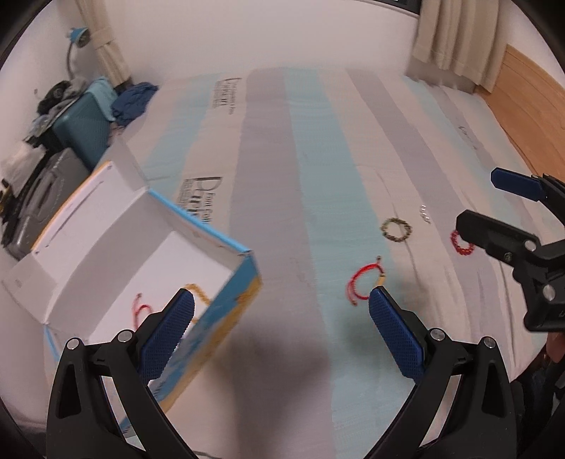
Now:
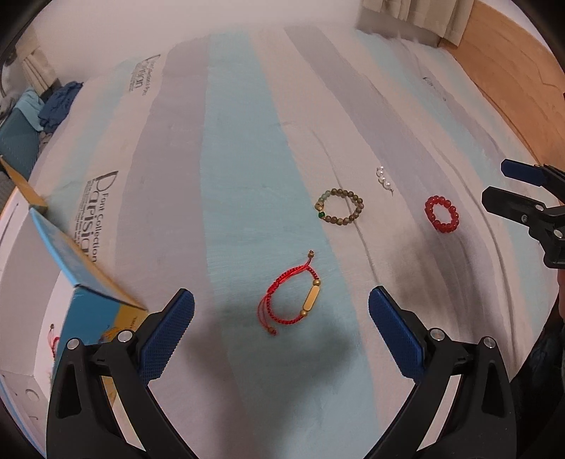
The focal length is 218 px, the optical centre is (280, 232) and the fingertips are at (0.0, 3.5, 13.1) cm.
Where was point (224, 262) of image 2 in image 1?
[323, 256]
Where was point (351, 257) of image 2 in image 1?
[403, 263]
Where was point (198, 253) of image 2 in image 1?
[303, 248]
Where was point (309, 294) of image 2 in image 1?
[377, 282]
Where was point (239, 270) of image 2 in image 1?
[333, 262]
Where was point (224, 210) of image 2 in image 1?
[319, 222]
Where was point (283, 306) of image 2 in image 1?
[362, 288]
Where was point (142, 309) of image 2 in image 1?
[260, 282]
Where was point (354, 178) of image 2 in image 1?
[406, 211]
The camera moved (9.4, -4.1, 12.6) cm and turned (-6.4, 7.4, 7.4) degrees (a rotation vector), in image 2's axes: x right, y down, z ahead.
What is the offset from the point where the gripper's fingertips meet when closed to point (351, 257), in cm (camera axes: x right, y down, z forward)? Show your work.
In image 1: (403, 263)
Lens distortion: too large to triangulate
Estimated depth ≈ 25.0 cm
Right of the camera ≈ 8.5 cm
Down from the camera ≈ 3.0 cm
From the fingertips = (right, down, depth) − fingertips = (8.5, 3.0, 25.0) − (0.0, 3.5, 13.1) = (8.5, -0.5, 11.9) cm
If I closed now, would that point be between the fingertips? no
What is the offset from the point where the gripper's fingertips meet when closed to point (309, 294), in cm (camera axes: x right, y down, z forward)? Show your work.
In image 1: (377, 282)
Lens distortion: small
Without the rotation = (377, 282) rotated by (6.4, -7.4, -7.4) degrees = (347, 245)
Disparity in y = 245 − 294 = -49 px
Pixels from centre = 245 − 232 = 13 px
Depth = (focal length × move down − pixels from centre × move ahead) / disparity = (218 × (-4.1) − 13 × 12.6) / (-49) = (-893.8 − 163.8) / (-49) = -1057.6 / (-49) = 21.6 cm
Right of the camera ≈ 3.0 cm
Down from the camera ≈ 6.4 cm
From the fingertips = (right, down, depth) − fingertips = (3.0, 6.4, 21.6) − (0.0, 3.5, 13.1) = (3.0, 2.9, 8.5) cm
If I closed now, would that point be between the fingertips? no
